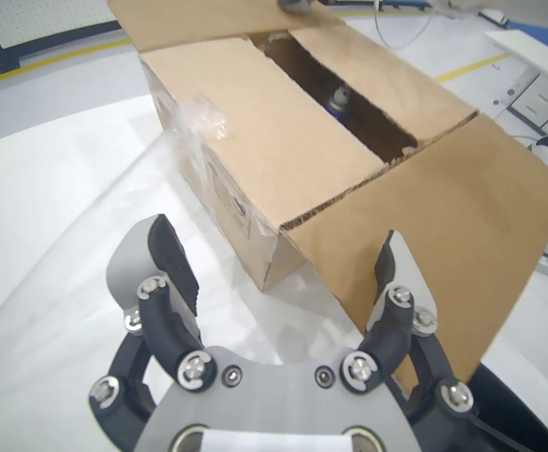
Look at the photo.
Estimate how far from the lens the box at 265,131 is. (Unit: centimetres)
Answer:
17.8 centimetres.
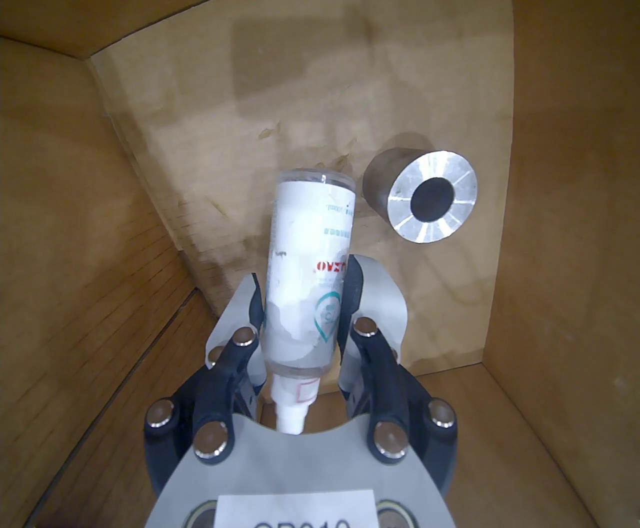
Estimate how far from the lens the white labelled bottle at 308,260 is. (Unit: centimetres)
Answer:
11.3 centimetres.
